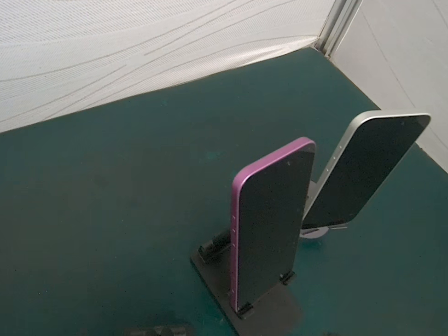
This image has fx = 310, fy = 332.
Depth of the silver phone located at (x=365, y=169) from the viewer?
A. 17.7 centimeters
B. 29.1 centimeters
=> B.
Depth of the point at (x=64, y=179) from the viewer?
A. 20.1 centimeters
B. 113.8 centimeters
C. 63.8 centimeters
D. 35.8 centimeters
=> D.
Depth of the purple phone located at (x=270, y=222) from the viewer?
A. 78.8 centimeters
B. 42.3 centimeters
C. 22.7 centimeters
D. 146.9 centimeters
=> C.
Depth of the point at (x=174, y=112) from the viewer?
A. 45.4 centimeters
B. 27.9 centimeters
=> A.
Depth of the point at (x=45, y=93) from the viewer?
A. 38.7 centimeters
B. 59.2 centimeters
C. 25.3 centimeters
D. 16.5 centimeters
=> A.
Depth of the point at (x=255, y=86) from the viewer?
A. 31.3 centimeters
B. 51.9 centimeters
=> B.
